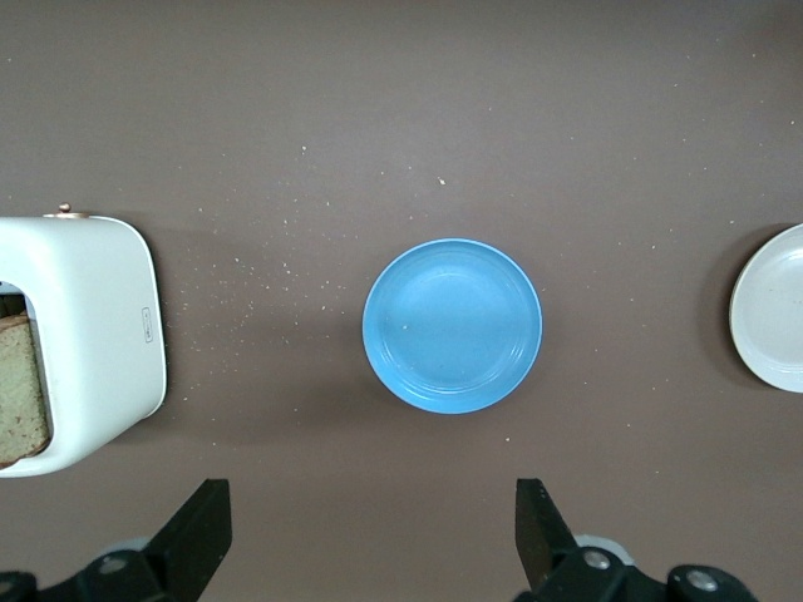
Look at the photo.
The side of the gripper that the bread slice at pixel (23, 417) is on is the left.
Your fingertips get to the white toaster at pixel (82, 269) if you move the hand 272 millimeters to the left, 72 millimeters up and 262 millimeters forward.
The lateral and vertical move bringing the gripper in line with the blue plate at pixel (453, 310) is 64 millimeters to the right and 23 millimeters up.
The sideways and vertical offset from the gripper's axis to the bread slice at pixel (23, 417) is 296 millimeters to the left and 46 millimeters down.
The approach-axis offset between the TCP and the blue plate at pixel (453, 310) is 392 millimeters.
